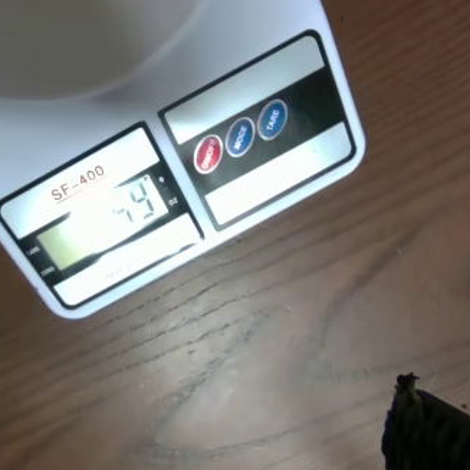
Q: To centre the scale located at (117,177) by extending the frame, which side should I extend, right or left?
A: Left
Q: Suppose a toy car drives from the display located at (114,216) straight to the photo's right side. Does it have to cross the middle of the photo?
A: Yes
